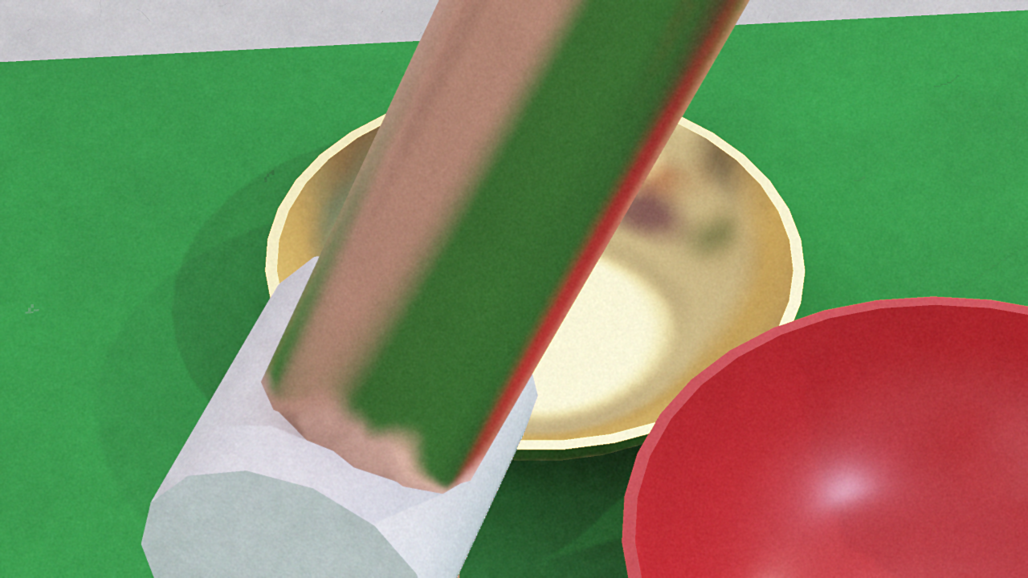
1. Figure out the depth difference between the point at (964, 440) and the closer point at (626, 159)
30.0 centimeters
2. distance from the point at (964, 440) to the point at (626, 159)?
32.1 centimeters
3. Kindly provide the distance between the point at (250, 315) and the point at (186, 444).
28.6 centimeters
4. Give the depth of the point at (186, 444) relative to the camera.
49.7 centimeters
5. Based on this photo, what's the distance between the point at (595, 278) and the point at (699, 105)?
8.7 centimeters
